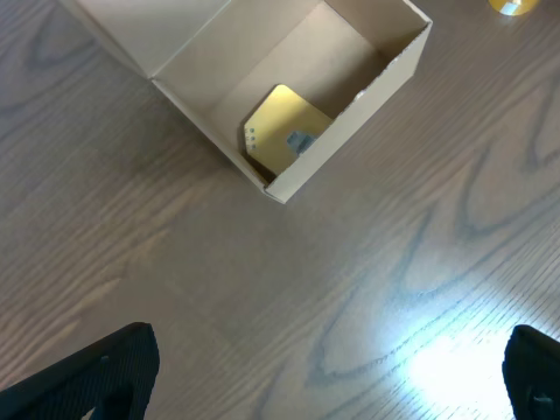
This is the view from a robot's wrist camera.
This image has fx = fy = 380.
In the image, to move the box at pixel [216, 50] to the yellow notepad, is the direction down or up?
Down
Which lateral direction increases the gripper's distance from the box at pixel [216, 50]?
Right
Horizontally in the frame, is the yellow notepad to the right or left of the hand?
Left
Would the fingertips stop short of being level with the yellow notepad if the gripper moved 54cm the way it points? Yes or no?
No
